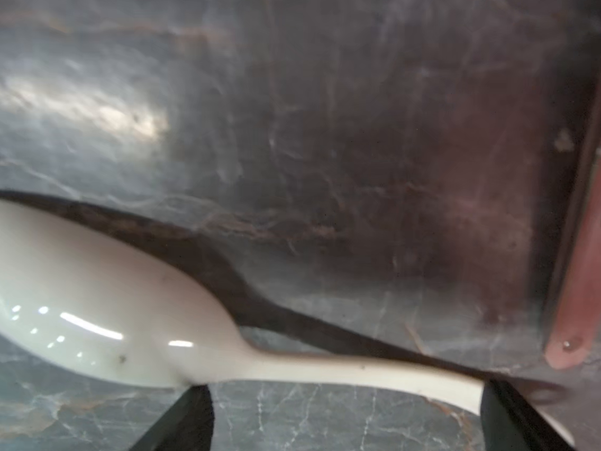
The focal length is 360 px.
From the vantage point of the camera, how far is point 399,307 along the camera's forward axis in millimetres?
100

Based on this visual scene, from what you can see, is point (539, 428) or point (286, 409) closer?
point (539, 428)

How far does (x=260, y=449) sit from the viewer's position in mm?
142

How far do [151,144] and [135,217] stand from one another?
0.017 meters

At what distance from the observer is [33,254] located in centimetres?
8.3

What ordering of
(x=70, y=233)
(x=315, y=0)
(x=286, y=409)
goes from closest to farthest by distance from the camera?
(x=315, y=0) → (x=70, y=233) → (x=286, y=409)

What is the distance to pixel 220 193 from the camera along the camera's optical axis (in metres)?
0.079

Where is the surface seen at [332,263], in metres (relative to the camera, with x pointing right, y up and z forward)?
(0.009, -0.009, 0.090)

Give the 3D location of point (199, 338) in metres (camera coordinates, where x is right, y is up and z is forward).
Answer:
(-0.024, -0.026, 0.095)

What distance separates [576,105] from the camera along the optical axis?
66 millimetres

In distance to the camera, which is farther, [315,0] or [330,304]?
[330,304]

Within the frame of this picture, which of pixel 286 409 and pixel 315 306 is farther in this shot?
pixel 286 409

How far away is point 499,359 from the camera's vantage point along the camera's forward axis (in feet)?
0.377

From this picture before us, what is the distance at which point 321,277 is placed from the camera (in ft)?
0.305

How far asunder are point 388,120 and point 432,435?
12.7cm

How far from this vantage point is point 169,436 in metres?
0.083

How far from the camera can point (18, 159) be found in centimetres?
7.5

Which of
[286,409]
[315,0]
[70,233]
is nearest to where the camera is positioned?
[315,0]

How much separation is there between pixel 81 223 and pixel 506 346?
0.123 metres

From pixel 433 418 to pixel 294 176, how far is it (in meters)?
0.111

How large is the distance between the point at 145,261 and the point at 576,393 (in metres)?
0.156

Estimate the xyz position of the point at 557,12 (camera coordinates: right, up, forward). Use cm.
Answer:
(4.6, 3.6, 5.7)
